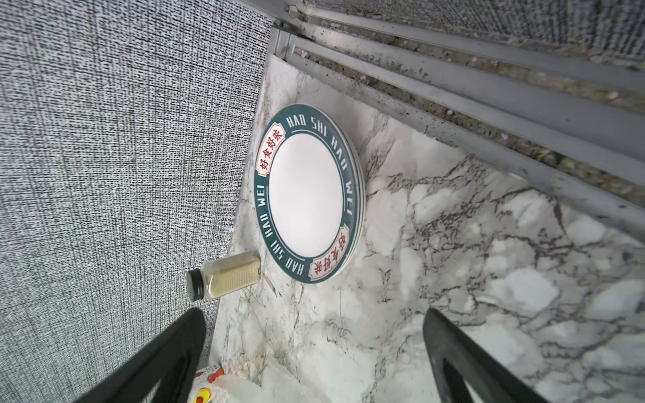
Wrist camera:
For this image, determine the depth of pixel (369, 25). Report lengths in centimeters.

24.2 centimeters

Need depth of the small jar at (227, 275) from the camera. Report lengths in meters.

0.346 meters

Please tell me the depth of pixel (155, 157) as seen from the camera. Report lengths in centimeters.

35.9 centimeters

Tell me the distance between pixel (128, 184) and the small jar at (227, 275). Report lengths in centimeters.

20.9 centimeters

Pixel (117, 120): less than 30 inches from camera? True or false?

true

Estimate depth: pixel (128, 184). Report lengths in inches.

14.1 inches

